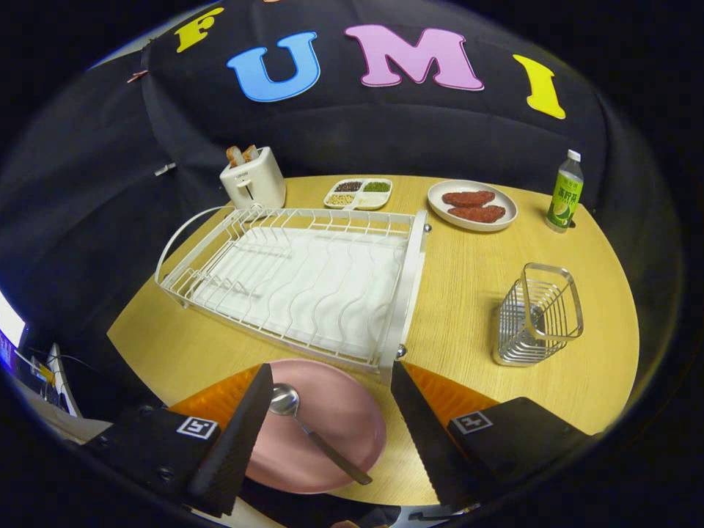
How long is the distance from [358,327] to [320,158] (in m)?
0.662

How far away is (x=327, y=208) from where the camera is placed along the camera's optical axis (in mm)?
562

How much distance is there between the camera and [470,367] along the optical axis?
0.226 m

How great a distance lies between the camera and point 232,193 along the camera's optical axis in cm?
49.3

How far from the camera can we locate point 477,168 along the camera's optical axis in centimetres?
62.1

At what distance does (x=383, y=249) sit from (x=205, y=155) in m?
0.844

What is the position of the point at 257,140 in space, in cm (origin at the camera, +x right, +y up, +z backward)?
(-32.3, 50.6, -69.5)

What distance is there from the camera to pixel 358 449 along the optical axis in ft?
0.529

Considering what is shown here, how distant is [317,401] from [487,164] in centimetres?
79.6

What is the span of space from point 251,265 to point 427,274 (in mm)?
316

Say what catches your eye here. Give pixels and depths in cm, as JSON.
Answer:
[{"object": "dish rack", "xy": [298, 279], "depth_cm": 38.4}, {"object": "pink plate", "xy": [342, 425], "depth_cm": 18.7}]

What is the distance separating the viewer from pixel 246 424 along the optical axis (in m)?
0.074

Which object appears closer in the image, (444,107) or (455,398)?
(455,398)

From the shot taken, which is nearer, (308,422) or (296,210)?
(308,422)

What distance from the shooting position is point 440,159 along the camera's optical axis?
0.636 meters

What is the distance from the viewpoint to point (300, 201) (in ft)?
2.028

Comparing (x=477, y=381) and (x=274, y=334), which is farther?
(x=274, y=334)

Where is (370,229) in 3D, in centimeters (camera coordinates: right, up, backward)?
(3.6, 7.4, -45.1)
